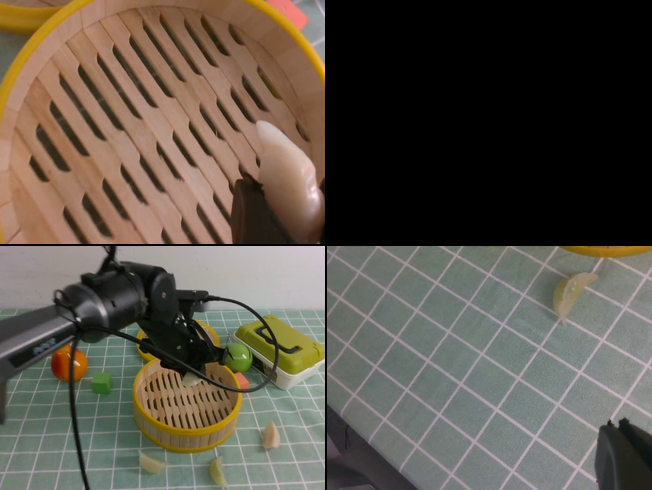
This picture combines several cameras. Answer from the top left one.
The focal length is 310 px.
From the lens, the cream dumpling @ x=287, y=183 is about 0.10 m away.
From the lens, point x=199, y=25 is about 0.22 m away.
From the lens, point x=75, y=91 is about 0.21 m away.
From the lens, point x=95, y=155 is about 0.20 m away.
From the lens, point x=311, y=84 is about 0.21 m away.
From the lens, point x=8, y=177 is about 0.19 m away.
